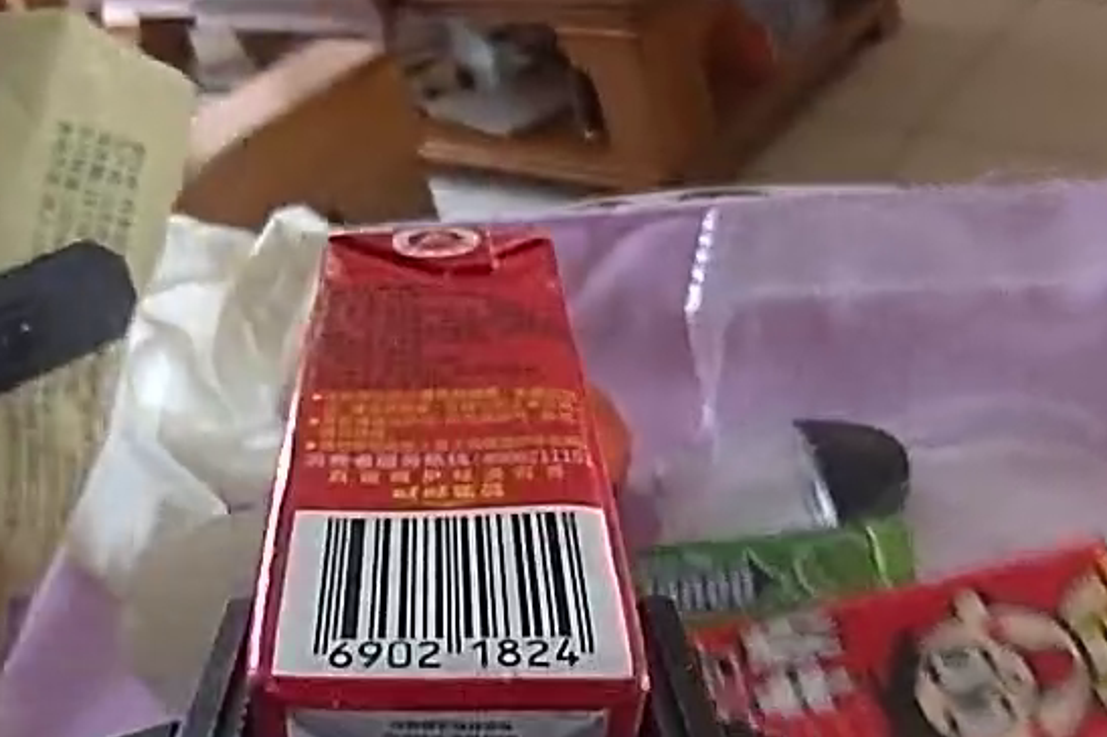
Operator: Where along the depth axis is the barcode @ x=385, y=586, counting from the camera (mm)? Digits only.
Robot: 111
Operator: Give the true size of the barcode @ x=385, y=586 along its longest axis. Give it in mm. Digits only.
Robot: 30
Operator: What's the distance from my viewpoint to the green packet @ x=723, y=578 (mm)? Digits only.
Robot: 225
